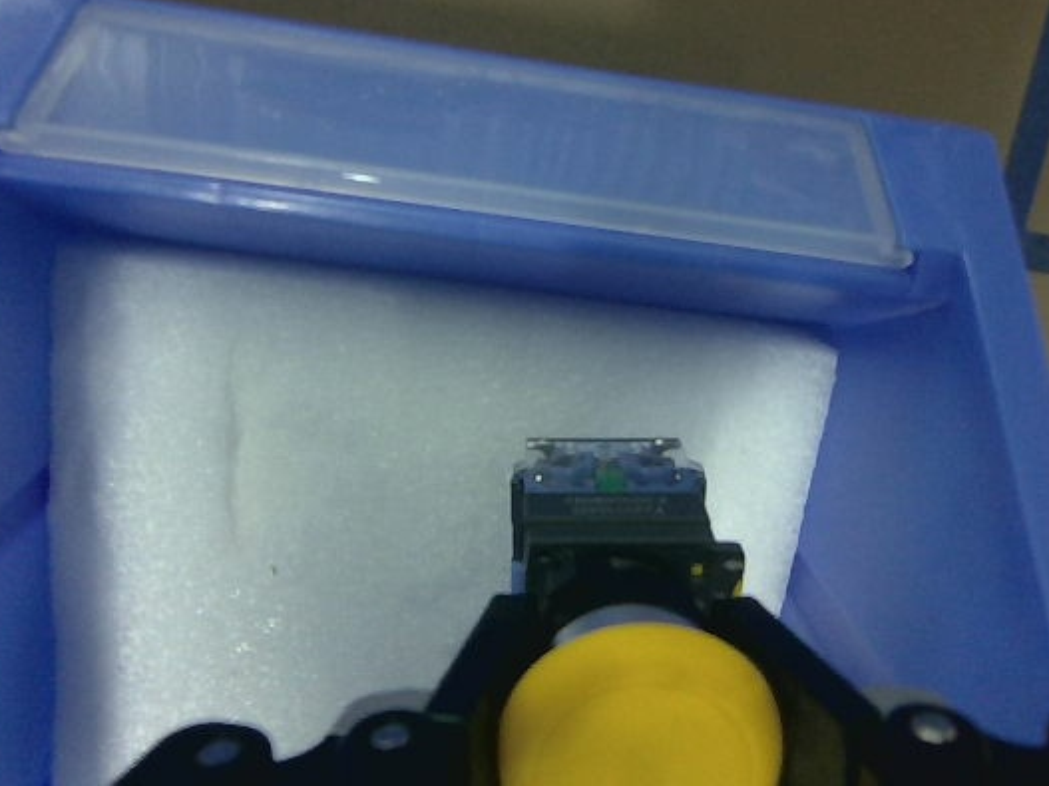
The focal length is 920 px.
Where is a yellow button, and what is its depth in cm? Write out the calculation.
Pixel: (637, 705)
Edges: (508, 704), (775, 704)
Size in pixels = 775 - 508 = 267 px
Actual size ~ 3.8 cm
Depth = focal length * actual size / size in pixels = 920 * 3.8 / 267 = 13.1 cm
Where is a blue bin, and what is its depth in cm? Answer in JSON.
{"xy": [72, 110], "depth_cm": 15.2}
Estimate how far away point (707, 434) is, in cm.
21.2
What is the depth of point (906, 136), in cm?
18.1
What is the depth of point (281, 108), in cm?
16.0
